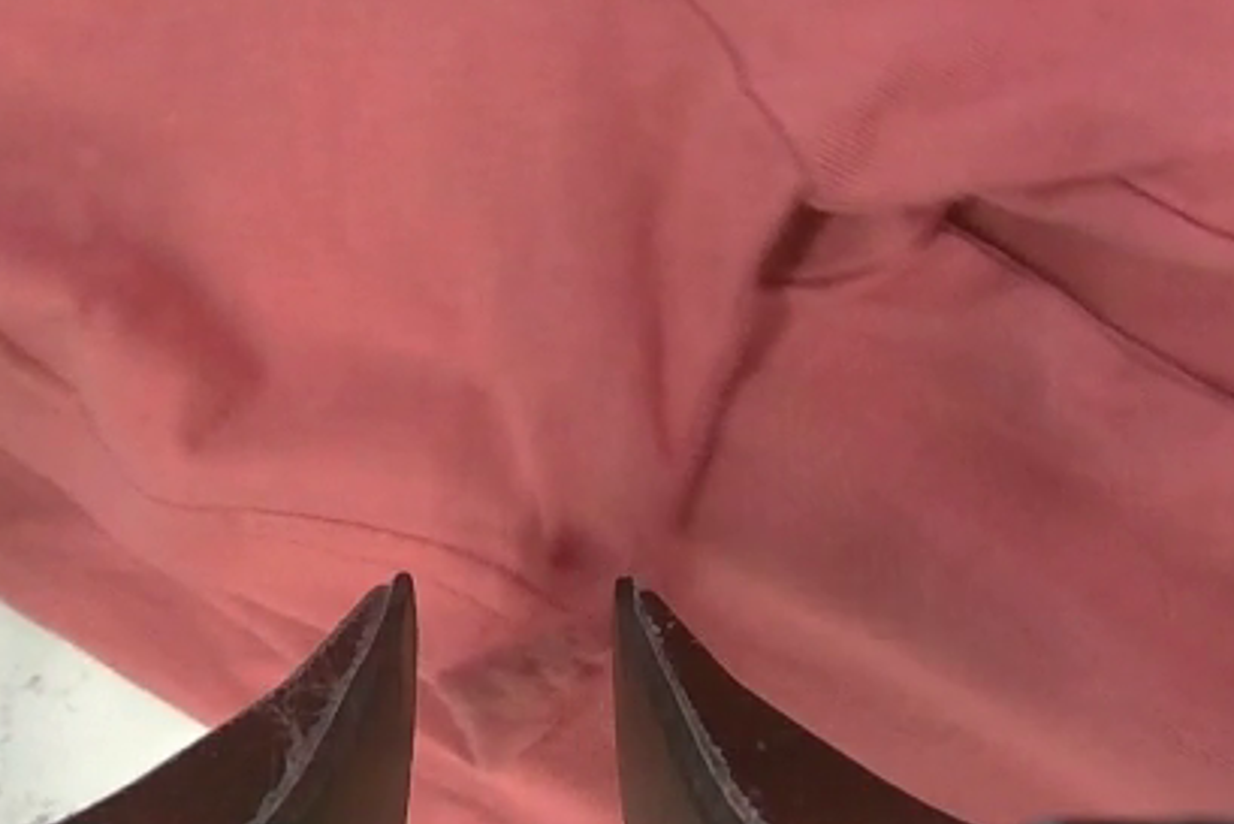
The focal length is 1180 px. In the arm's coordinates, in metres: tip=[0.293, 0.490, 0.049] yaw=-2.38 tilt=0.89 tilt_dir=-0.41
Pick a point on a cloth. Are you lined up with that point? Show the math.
Cloth: pixel (475, 119)
Going straight down, the gripper lands at: (584, 583)
Error right in the image ≈ -0.018 m
Error up in the image ≈ 0.068 m
Image right, in the arm's axes = (cos(yaw), sin(yaw)) = (cos(-2.38), sin(-2.38)) = (-0.724, -0.690)
Image up, in the arm's axes = (-sin(yaw), cos(yaw)) = (0.690, -0.724)
Move = error right × image right + error up × image up = -0.018 × (-0.724, -0.690) + 0.068 × (0.690, -0.724) = (0.060, -0.037) m
Target = tip + move = (0.293, 0.490) + (0.060, -0.037) = (0.353, 0.453) m
Distance to move = √(0.060² + (-0.037)²) = 0.070 m
Lined up (within 0.02 m)? 0.070 ≥ 0.02, so no
